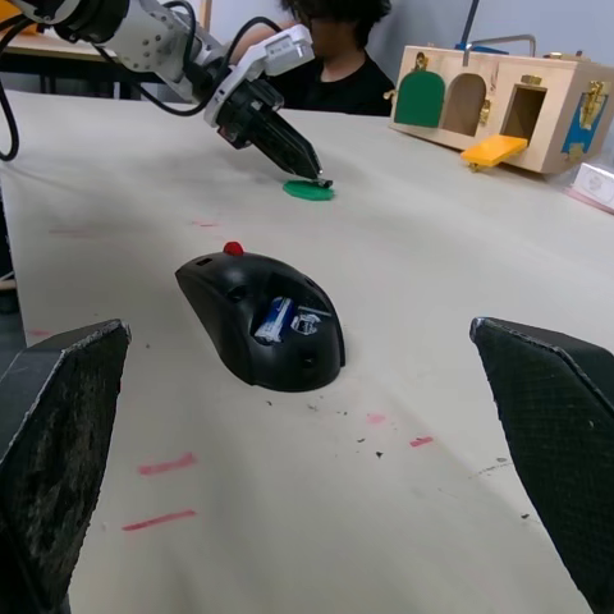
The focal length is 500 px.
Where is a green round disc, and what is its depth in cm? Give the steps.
Pixel: (306, 191)
Endpoints: (284, 185), (332, 197)
Size in pixels = √((332 - 284)² + (197 - 185)²) = 49 px
Physical size ≈ 4.7 cm
Distance = focal length · physical size / size in pixels = 500 · 4.7 / 49 = 48.0 cm
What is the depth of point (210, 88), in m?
0.47
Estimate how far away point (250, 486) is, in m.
0.17
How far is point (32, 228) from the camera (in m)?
0.33
